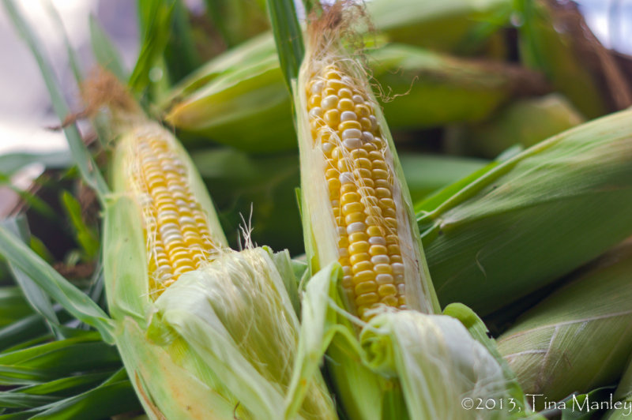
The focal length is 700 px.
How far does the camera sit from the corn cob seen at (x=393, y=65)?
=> 413 mm
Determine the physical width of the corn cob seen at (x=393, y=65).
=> 71 mm
